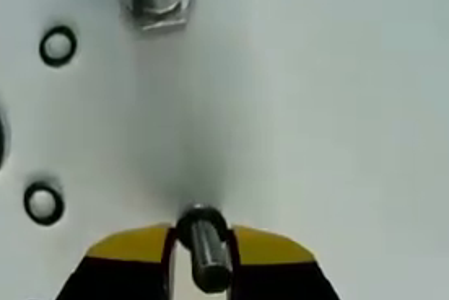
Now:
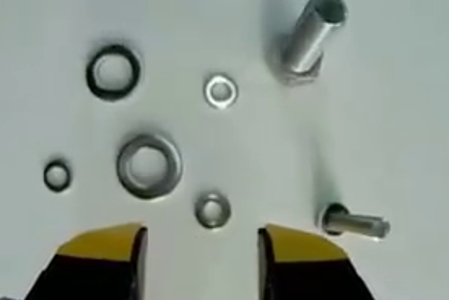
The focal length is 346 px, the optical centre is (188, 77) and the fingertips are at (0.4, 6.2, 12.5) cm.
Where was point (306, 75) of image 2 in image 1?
[170, 18]
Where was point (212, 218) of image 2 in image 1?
[43, 209]
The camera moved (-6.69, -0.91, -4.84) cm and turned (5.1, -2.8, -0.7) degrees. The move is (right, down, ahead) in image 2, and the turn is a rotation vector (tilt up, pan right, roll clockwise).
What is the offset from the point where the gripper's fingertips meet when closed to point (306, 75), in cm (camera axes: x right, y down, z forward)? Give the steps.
In image 1: (170, 18)
Lens distortion: small
Corrected for the turn = (170, 18) rotated by (-5.1, 2.8, 0.7) degrees = (188, 49)
Disparity in x = 188 - 306 = -118 px
Pixels from centre = 188 - 188 = 0 px
Depth = (focal length * move right - pixels from centre * move ahead) / disparity = (346 * (-6.69) - 0 * (-4.84)) / (-118) = (-2314.74 - 0) / (-118) = -2314.74 / (-118) = 19.6 cm
Right of the camera ~ 7.0 cm
Down from the camera ~ -0.1 cm
From the fingertips = (right, down, depth) - fingertips = (7.0, -0.1, 19.6) - (0.4, 6.2, 12.5) = (6.6, -6.3, 7.1) cm
Is that point where the fingertips would close? no
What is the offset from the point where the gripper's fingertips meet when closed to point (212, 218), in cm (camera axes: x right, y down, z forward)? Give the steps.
In image 1: (43, 209)
Lens distortion: too large to triangulate
Depth by eye ~ 17.4 cm
Right of the camera ~ 1.3 cm
Down from the camera ~ 7.5 cm
From the fingertips = (right, down, depth) - fingertips = (1.3, 7.5, 17.4) - (0.4, 6.2, 12.5) = (0.9, 1.3, 4.9) cm
Is that point where the fingertips would close? no
